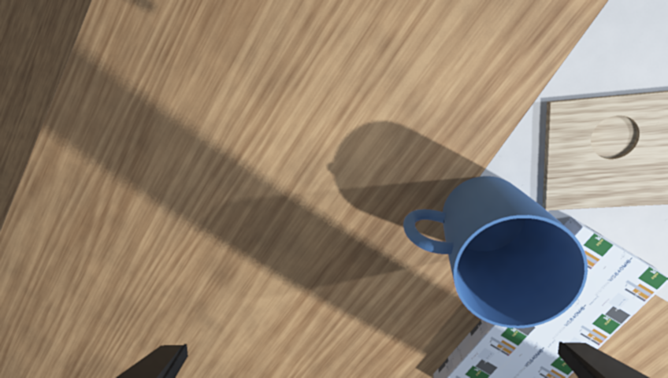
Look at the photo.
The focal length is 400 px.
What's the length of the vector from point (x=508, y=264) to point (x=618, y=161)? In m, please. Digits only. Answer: 0.133
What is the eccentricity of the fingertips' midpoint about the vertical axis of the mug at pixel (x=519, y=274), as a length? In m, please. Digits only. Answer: 0.117
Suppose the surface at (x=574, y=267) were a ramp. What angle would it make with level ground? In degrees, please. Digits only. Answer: 89
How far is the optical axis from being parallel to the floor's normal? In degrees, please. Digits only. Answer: 19
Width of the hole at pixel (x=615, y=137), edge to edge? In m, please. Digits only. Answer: 0.039
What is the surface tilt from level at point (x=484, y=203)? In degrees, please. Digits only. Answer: 88
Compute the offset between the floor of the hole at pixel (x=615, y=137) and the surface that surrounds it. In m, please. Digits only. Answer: 0.005
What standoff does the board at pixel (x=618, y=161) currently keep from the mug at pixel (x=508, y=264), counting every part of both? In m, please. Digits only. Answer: 0.014
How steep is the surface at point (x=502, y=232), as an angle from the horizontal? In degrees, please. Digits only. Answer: 0
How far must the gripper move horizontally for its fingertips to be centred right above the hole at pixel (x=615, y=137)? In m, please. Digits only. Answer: 0.198
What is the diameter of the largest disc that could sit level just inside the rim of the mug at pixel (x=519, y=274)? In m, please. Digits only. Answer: 0.086
